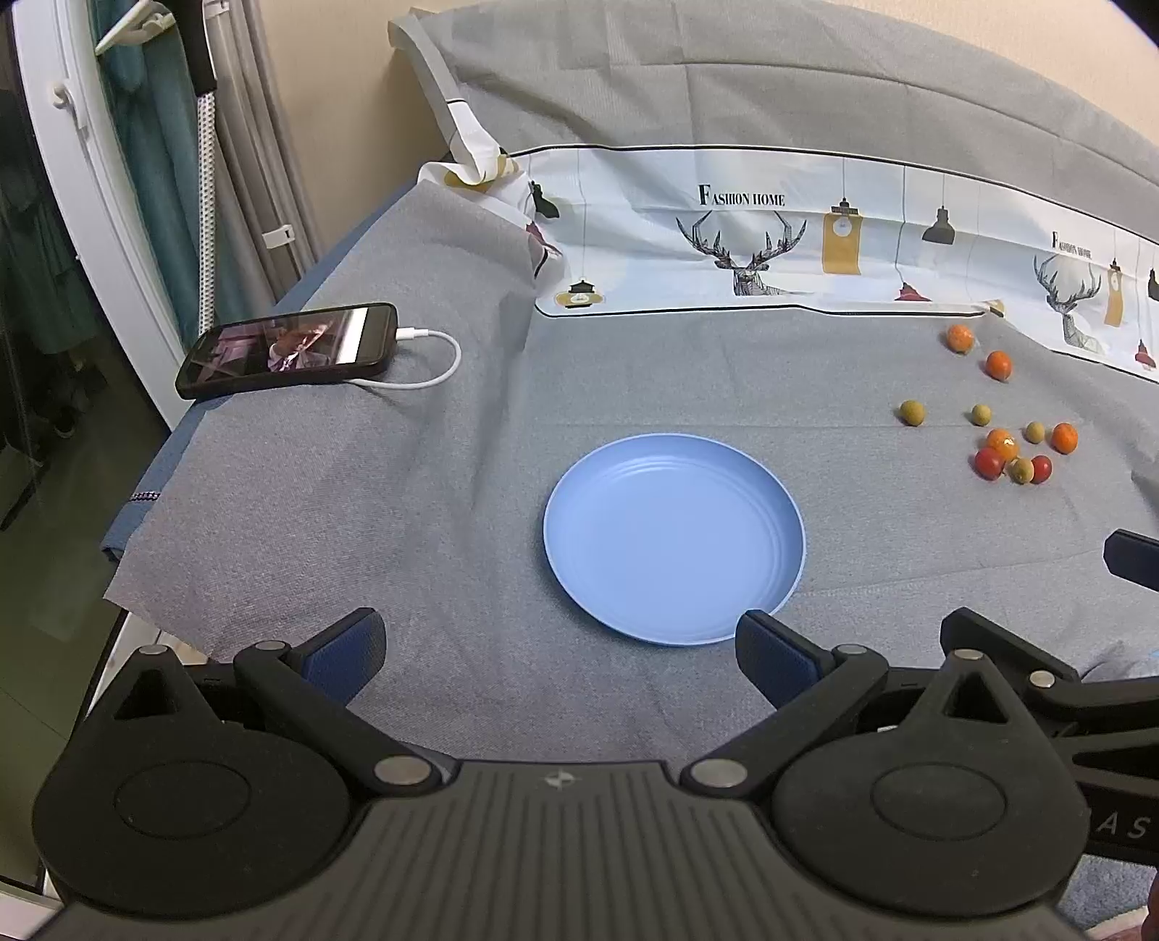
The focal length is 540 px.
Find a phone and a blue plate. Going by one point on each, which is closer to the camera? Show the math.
Phone: at (332, 344), depth ~ 33.3 cm
Blue plate: at (666, 534), depth ~ 41.8 cm
Depths: 33.3 < 41.8
Closer to the camera: phone
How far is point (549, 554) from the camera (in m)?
0.385
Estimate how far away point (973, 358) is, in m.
0.556
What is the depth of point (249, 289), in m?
0.777
